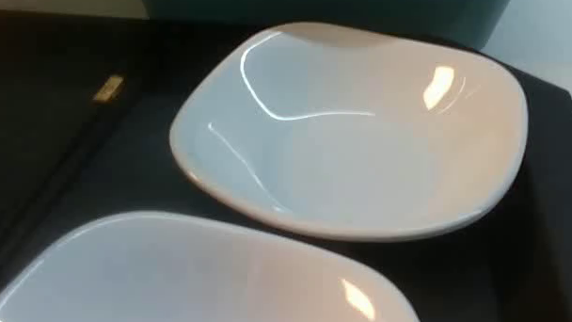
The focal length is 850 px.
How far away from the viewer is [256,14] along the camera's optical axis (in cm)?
40.6

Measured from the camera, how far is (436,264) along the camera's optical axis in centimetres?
30.4

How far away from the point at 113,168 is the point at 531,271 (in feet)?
0.540

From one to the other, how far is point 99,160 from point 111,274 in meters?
0.088

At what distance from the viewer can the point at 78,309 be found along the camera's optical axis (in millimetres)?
259

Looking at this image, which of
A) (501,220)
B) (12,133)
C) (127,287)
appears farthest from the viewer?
(12,133)

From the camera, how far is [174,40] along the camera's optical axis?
1.318 feet

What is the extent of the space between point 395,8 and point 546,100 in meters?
0.093

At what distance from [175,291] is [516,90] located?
153 mm

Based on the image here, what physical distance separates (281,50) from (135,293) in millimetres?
138

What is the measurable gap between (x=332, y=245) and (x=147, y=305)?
7.0 centimetres

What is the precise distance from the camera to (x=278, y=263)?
0.882ft

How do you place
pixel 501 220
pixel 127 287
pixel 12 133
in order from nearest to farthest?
pixel 127 287 → pixel 501 220 → pixel 12 133

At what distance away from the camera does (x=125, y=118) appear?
36.6 cm

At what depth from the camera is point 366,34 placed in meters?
0.370

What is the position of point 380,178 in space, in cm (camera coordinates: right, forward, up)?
(3.7, 33.4, -0.7)

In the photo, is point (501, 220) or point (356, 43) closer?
point (501, 220)

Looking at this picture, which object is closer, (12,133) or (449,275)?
(449,275)

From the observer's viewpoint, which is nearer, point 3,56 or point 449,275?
point 449,275

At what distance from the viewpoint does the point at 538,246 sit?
278mm

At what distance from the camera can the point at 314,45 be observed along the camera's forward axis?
1.206ft

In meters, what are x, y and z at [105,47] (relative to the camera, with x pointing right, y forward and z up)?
(-0.084, 0.402, 0.053)

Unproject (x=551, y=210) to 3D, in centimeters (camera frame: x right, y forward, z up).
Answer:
(8.9, 28.3, -1.7)
